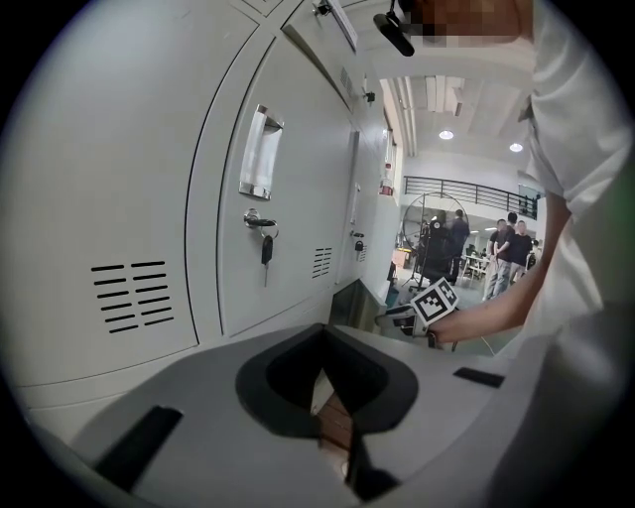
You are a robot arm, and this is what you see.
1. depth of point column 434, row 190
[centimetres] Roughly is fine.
466 cm
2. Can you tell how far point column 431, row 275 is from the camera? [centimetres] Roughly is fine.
194 cm
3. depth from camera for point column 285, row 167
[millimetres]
180 mm
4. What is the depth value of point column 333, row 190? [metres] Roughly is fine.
0.30 m
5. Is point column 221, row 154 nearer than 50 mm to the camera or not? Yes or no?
No
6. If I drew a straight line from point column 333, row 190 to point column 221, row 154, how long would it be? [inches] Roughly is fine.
9 in
